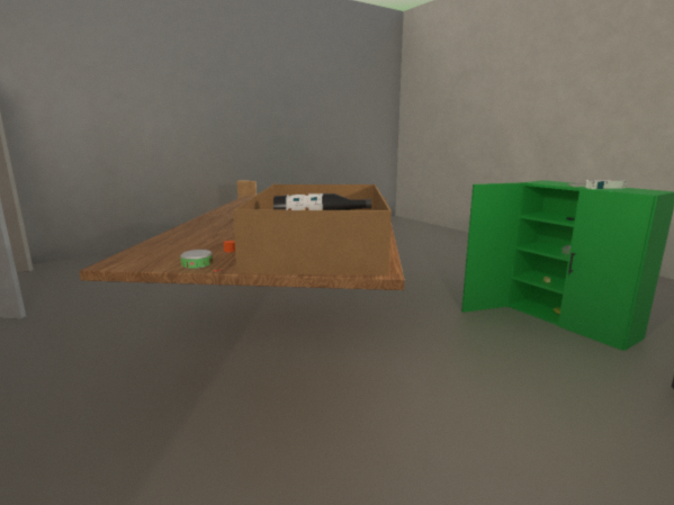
is the bottle near (318, 203) further away than 210cm from cam
Nope
How far off is the can near (196, 259) from whoever took this picture, in centimetres?
About 110cm
Along the viewing direction, how far away is the spot at pixel (313, 358), in centimetres?
About 197cm
Need the camera-distance difference: the spot at pixel (332, 502) minus the spot at pixel (347, 233). [centimetres]
About 16cm
Say whether the spot at pixel (415, 468) is located less than 300cm from the camera that shot this.
Yep
Tell me the distance from the camera to the spot at pixel (357, 307). [centimetres]
About 255cm
Is it the case that the spot at pixel (549, 334) is closer to the camera than the spot at pixel (325, 272)?
Nope
